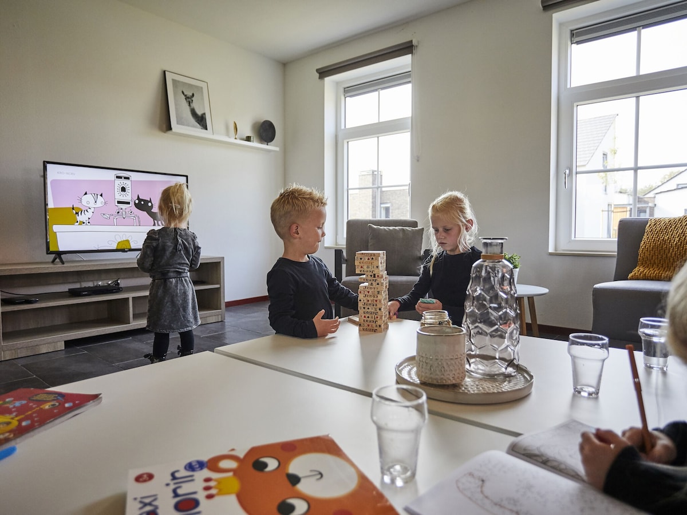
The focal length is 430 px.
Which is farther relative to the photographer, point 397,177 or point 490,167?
point 397,177

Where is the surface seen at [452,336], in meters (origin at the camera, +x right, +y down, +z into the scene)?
(0.19, 0.13, 0.73)

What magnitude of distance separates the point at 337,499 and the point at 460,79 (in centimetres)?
390

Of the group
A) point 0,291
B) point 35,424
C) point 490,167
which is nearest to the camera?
point 35,424

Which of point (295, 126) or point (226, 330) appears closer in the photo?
point (226, 330)

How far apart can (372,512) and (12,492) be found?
1.28 feet

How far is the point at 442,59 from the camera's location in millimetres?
3857

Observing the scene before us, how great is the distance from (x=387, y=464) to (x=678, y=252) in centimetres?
273

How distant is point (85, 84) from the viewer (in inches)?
138

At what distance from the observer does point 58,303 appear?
2951 mm

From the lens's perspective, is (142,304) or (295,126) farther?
(295,126)

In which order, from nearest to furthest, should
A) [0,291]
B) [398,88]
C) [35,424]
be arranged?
[35,424]
[0,291]
[398,88]

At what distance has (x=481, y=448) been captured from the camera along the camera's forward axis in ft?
1.84

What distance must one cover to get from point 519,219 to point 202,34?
352cm

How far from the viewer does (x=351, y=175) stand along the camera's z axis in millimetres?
4973

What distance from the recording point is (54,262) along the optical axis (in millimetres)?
3127

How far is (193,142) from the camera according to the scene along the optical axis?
4277 millimetres

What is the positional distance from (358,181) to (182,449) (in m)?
4.50

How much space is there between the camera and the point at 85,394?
28.3 inches

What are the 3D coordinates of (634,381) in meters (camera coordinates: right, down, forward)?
(0.38, 0.16, 0.57)

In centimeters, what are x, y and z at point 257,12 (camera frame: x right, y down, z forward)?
(-77, -221, 389)

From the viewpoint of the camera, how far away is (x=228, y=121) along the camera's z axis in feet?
15.0

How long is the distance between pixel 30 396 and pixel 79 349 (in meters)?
2.67
